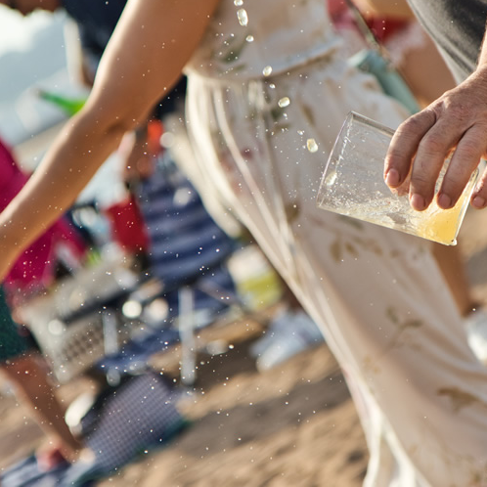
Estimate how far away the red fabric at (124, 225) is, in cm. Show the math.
Opposite edges: (118, 202), (136, 254)
True size ≈ 14.0 cm
Apparent size = √((136 - 118)² + (254 - 202)²) = 55 px
Focal length ≈ 2130 px
Distance from the camera = focal length · true size / apparent size = 2130 · 14.0 / 55 = 542.2 cm
